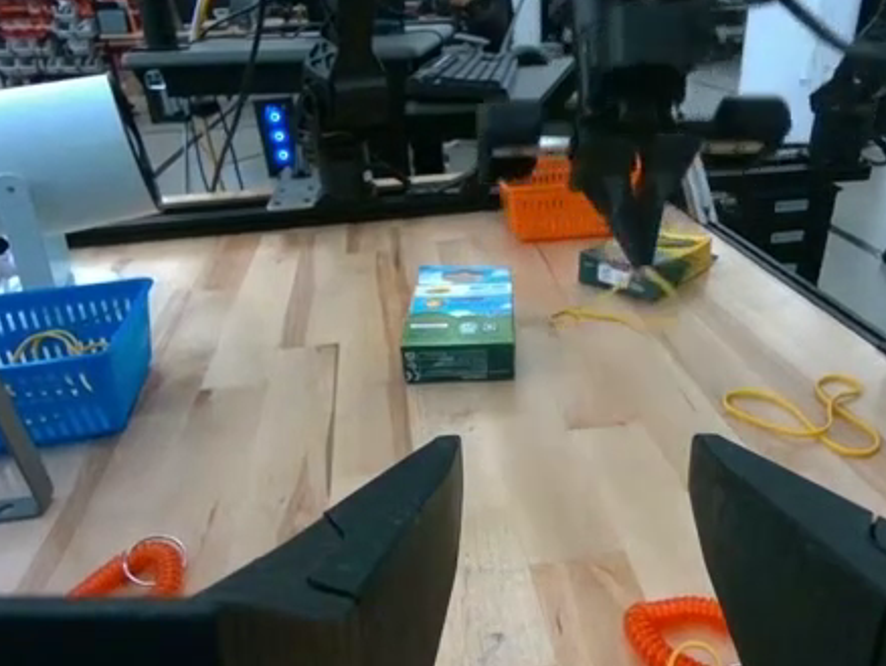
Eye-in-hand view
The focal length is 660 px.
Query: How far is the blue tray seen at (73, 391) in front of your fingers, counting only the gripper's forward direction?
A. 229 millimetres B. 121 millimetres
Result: A
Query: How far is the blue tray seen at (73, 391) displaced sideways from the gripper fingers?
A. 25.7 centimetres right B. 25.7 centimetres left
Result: B
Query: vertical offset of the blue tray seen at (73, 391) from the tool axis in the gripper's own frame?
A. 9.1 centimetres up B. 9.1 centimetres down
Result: B
